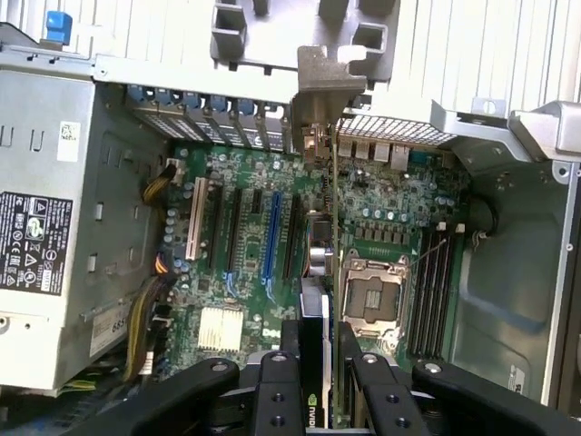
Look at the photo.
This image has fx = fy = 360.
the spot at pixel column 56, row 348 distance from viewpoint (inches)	9
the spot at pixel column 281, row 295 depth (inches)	15
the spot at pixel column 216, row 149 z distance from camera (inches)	15
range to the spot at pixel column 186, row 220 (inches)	15
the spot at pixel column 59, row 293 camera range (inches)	9
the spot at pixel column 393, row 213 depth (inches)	15
